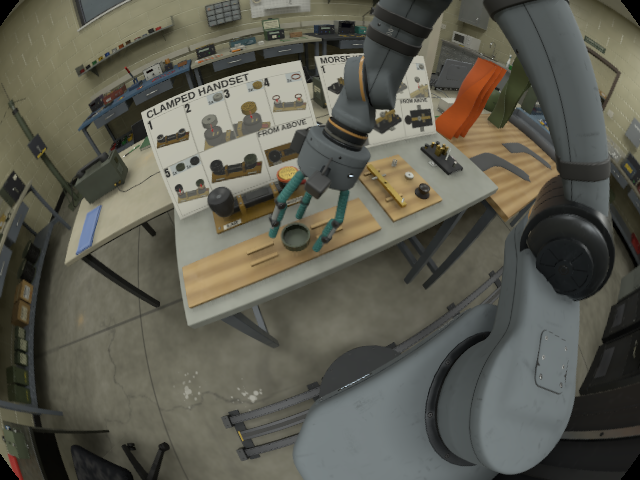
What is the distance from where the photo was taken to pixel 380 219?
0.517 m

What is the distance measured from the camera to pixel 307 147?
0.307 m

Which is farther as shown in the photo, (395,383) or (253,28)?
(253,28)

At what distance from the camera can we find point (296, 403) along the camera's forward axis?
950 millimetres

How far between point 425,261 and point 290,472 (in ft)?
4.323

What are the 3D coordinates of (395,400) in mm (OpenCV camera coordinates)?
(69, 147, 169)

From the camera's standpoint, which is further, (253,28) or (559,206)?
(253,28)

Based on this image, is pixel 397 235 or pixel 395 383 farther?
pixel 397 235

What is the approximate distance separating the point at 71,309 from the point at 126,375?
1029 millimetres

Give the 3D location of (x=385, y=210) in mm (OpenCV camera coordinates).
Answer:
(152, -69, 522)

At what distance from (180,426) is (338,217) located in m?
1.460

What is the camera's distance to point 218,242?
0.492m

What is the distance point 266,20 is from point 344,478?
344.9 centimetres

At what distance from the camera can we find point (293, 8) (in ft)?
6.315

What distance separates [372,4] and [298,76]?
3.631m

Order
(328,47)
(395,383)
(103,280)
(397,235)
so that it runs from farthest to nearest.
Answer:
(328,47) → (103,280) → (397,235) → (395,383)

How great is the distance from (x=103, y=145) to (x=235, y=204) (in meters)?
3.601

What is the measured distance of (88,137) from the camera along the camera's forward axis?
1.503 metres

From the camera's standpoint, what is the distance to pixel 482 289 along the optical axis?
4.049 ft

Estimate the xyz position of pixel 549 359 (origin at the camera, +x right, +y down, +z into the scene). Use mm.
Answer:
(183, 95, 101)

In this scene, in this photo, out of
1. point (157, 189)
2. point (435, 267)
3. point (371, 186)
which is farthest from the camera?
point (435, 267)

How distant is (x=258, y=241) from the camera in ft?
1.577

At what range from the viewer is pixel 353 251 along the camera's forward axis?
0.474 meters
